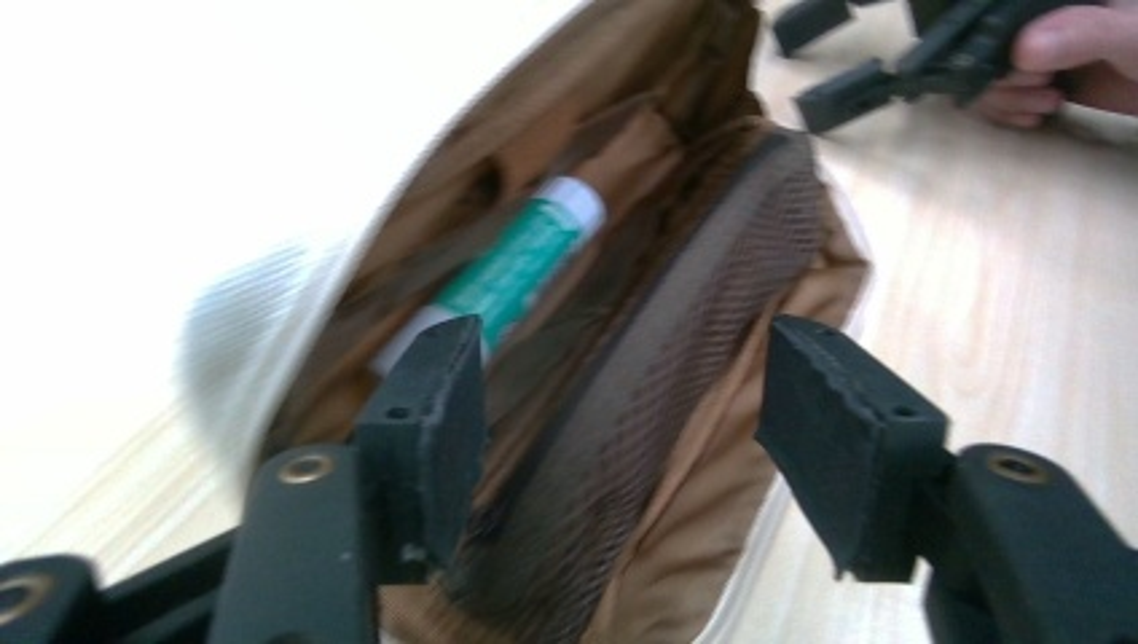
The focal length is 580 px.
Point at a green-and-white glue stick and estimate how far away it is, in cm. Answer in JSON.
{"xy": [492, 291], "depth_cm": 18.1}
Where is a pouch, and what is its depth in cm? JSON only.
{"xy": [621, 489], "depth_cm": 14.5}
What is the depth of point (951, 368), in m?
0.216
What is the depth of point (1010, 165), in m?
0.288
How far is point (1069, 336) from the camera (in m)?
0.231
